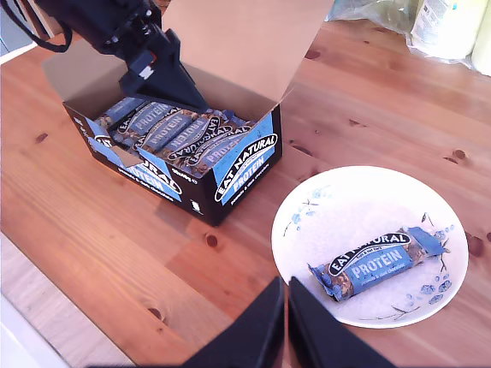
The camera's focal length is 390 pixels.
(1) When the blue-wrapped snackbar at pixel [392, 252] is dragged toward the photo's centre, which side of it leads, right or left? Format: JSON
Solution: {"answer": "left"}
(2) Which side of the image centre is crowded by the blue-wrapped snackbar at pixel [392, 252], right or left? Format: JSON
Solution: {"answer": "right"}
(3) If the plate at pixel [345, 207] is the target, which direction of camera turn would correct the aim, left or right? Format: JSON
Solution: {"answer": "right"}
(4) If the plate at pixel [345, 207] were shoved to the left across the picture, would it head toward the middle or the edge? Format: JSON
Solution: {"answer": "the middle"}
